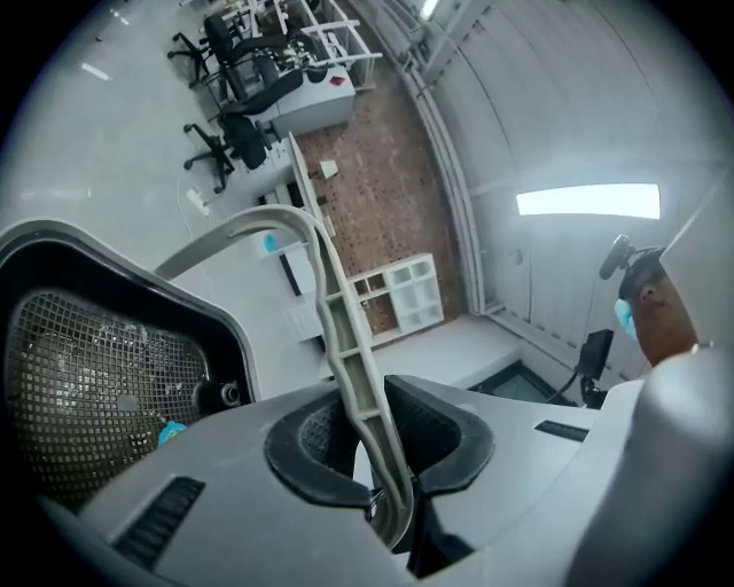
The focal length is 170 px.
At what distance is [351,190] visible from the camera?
2.033 m

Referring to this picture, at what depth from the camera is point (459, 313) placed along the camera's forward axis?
2.714 metres

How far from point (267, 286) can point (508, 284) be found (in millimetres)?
2986

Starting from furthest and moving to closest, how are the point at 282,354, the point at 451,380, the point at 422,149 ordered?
the point at 422,149, the point at 451,380, the point at 282,354

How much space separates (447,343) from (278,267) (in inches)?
96.44

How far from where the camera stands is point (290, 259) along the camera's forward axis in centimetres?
211.8

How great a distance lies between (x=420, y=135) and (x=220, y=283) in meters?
2.901

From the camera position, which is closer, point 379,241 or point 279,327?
point 279,327

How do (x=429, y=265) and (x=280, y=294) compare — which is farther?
(x=429, y=265)

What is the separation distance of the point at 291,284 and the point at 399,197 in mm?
1854

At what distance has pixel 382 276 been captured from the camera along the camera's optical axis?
2.318m

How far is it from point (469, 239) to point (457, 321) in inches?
52.01

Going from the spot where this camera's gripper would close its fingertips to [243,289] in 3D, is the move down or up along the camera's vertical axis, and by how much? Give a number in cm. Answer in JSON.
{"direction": "up", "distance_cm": 7.8}

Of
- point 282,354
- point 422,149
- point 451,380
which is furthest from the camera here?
point 422,149

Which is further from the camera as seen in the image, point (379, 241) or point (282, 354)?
point (379, 241)

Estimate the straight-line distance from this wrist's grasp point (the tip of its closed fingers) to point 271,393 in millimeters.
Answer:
1434

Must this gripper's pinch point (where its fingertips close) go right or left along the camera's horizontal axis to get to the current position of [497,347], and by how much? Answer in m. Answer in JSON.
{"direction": "right", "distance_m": 1.568}

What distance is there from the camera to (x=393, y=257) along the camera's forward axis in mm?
2340

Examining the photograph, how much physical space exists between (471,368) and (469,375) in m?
0.096

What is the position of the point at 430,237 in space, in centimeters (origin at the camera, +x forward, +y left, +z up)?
(231.5, -86.5, 77.5)

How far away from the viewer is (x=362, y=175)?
78.41 inches

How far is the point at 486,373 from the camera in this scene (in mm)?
1682

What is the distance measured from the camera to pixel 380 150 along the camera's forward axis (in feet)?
6.273

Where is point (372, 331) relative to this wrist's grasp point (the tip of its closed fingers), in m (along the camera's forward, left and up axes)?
(2.470, -0.033, -0.546)

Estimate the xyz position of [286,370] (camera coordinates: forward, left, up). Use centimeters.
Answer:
(142.3, 76.5, -72.3)

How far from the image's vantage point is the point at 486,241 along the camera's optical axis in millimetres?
2149

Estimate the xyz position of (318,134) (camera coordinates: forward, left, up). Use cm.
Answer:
(175.7, 67.2, 207.7)
